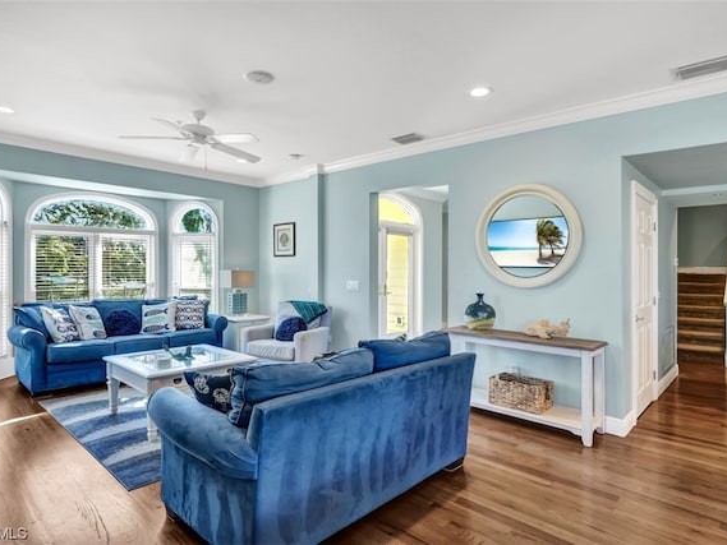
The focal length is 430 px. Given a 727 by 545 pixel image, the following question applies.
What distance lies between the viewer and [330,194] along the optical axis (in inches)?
227

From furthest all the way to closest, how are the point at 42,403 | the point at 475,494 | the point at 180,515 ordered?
the point at 42,403
the point at 475,494
the point at 180,515

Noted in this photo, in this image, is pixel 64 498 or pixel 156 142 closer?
pixel 64 498

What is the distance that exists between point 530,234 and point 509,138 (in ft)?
3.07

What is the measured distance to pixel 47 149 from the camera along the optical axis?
4.68 m

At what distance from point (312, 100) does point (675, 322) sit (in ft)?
17.2

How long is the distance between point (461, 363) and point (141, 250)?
534 centimetres

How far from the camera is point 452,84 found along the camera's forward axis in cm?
322

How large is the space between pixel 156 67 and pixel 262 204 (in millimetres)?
3930

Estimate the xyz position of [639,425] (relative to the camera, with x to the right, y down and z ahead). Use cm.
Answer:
(237, 132, 379)

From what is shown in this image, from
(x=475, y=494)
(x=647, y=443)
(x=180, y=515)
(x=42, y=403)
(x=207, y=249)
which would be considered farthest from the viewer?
(x=207, y=249)

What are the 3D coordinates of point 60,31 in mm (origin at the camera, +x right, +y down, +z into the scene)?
(-1752, -1396, 2446)

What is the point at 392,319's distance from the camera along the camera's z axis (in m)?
6.77

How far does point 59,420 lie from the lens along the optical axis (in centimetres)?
363

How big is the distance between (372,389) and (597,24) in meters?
2.35

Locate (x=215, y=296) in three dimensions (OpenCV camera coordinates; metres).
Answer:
(-2.30, 0.37, 6.61)

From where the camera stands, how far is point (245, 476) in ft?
5.72

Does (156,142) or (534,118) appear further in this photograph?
(156,142)

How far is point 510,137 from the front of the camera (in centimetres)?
410

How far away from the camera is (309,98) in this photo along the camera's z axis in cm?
347

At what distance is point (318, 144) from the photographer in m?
4.81

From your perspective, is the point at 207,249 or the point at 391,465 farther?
the point at 207,249

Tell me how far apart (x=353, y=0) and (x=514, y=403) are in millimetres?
3213
